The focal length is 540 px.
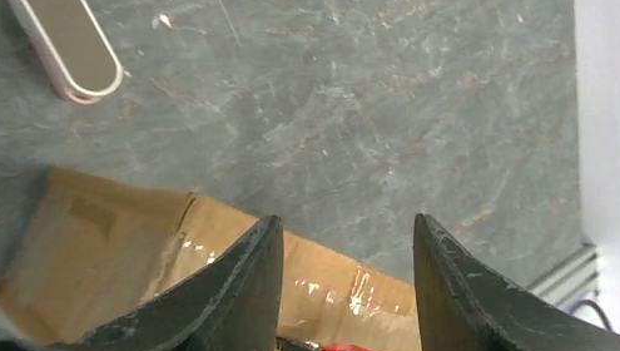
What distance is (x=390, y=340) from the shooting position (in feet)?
0.797

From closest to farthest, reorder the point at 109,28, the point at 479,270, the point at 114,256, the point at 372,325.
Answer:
the point at 479,270, the point at 114,256, the point at 372,325, the point at 109,28

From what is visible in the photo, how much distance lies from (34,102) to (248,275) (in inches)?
9.86

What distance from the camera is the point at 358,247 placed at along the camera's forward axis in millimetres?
467

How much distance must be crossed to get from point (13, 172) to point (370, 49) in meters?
0.283

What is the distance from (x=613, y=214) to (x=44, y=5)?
0.754m

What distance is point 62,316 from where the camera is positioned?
0.746 feet

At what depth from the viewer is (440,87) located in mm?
522

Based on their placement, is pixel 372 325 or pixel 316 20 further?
pixel 316 20

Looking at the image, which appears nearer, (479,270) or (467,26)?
(479,270)

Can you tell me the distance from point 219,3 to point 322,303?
231 mm

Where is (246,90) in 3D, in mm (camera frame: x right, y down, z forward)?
(-44, -60, 385)

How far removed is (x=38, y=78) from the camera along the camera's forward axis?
302 mm

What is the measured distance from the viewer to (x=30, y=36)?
0.957ft

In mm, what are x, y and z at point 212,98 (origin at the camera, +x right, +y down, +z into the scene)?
(-65, -52, 369)

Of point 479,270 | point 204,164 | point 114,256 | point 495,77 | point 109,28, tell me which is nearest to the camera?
point 479,270

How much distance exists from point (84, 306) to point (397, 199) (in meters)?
0.326

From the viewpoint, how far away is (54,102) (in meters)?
0.309

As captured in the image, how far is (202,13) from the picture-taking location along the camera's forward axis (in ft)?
1.179

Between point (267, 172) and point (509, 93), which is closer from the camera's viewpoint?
point (267, 172)

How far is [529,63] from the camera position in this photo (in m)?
0.628

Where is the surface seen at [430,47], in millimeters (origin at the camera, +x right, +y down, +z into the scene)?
(116, -123, 508)

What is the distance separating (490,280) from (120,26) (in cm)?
29.3
